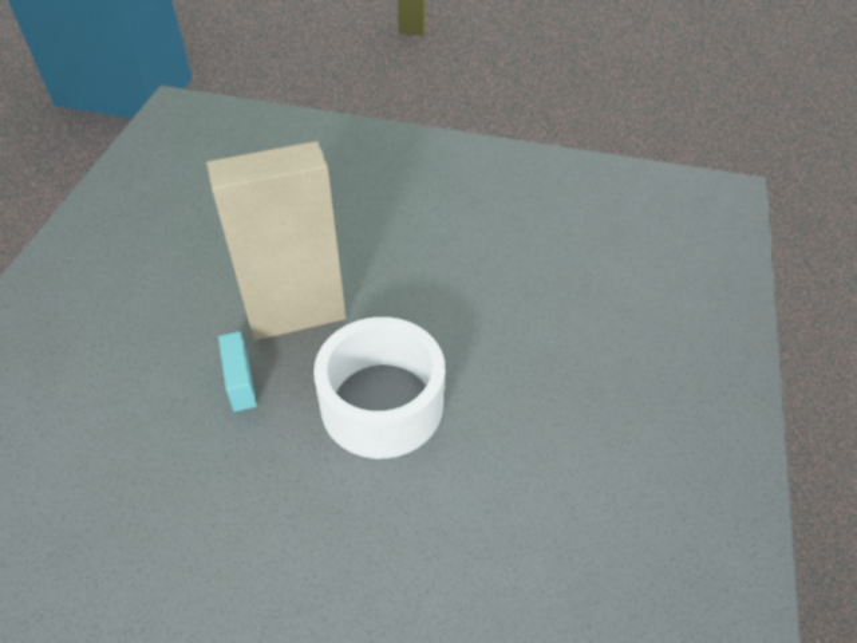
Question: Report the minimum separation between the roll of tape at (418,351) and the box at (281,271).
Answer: 4.5 centimeters

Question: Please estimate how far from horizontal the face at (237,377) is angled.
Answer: 0 degrees

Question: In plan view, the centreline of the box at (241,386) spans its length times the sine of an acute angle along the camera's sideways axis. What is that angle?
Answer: 17 degrees

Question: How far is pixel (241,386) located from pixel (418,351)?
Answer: 13.3 centimeters

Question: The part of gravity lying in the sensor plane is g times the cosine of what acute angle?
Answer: 50 degrees

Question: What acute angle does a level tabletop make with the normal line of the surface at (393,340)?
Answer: 0 degrees

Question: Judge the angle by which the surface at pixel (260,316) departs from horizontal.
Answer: 90 degrees

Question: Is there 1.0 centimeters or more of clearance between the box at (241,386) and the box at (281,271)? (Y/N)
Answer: Y

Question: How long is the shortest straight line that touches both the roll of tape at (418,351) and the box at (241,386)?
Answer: 5.0 centimeters

